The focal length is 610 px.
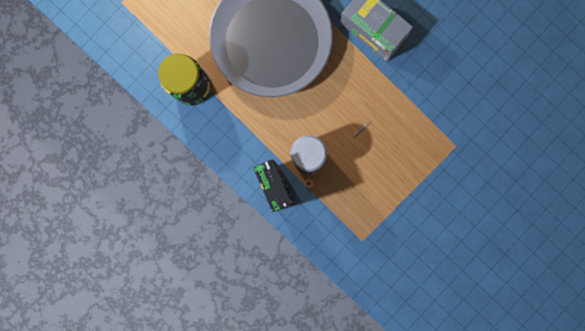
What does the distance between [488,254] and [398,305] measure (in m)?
0.208

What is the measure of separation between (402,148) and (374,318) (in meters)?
0.347

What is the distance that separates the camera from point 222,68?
1.208m

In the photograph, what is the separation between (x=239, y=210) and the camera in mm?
1856

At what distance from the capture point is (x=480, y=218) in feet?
3.970

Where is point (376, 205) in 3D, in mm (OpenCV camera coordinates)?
(169, 81, 1219)

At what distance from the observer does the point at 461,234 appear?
3.968ft

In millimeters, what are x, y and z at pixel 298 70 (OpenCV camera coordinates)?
(14, -191, 1237)

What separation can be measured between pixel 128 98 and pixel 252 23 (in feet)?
2.524

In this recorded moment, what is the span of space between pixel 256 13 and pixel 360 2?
0.217 meters

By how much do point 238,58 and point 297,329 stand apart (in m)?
0.928

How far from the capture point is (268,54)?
4.074 ft

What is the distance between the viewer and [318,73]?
47.01 inches

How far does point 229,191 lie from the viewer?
6.104ft

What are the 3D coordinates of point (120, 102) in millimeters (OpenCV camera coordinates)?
(-519, -191, 1889)

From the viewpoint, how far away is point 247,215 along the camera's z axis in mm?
1854

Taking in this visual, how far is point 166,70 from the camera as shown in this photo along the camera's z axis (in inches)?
44.03

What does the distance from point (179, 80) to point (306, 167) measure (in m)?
0.278
